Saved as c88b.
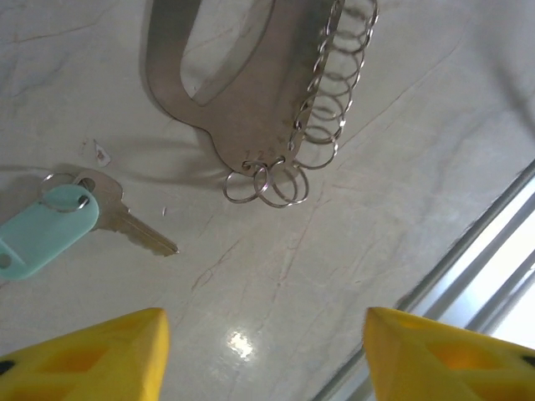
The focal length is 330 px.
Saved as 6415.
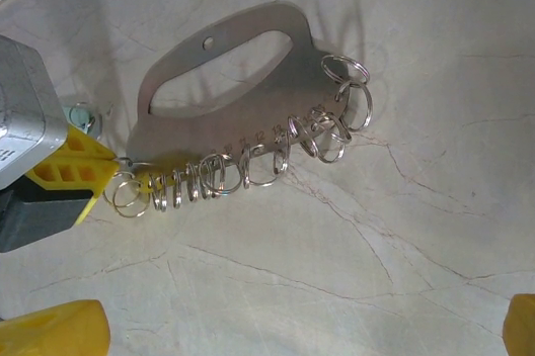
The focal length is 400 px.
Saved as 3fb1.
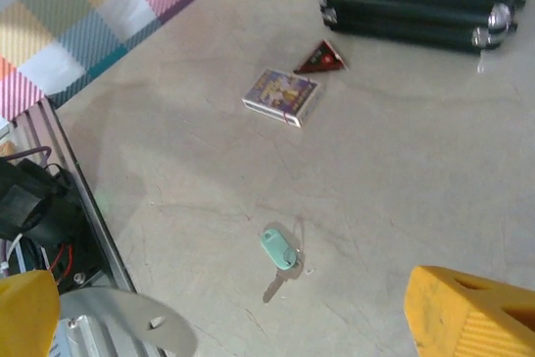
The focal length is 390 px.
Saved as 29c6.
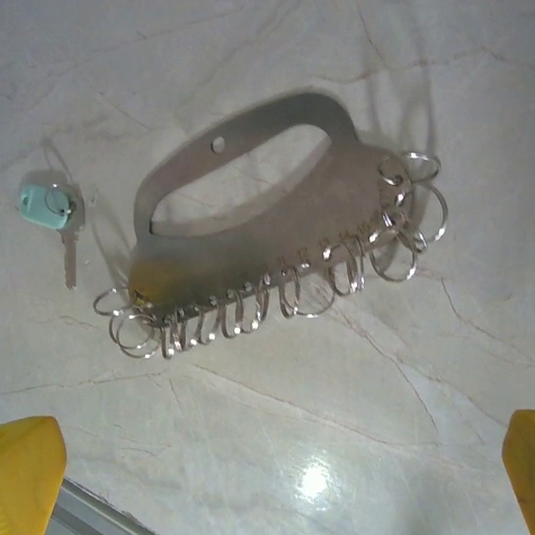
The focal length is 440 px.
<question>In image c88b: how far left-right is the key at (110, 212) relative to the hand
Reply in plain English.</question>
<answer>Probably 67 millimetres left.</answer>
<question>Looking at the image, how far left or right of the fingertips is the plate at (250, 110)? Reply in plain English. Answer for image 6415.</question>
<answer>Approximately 27 millimetres left.</answer>
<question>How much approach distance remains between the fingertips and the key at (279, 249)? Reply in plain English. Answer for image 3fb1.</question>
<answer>I'd say 241 millimetres.</answer>
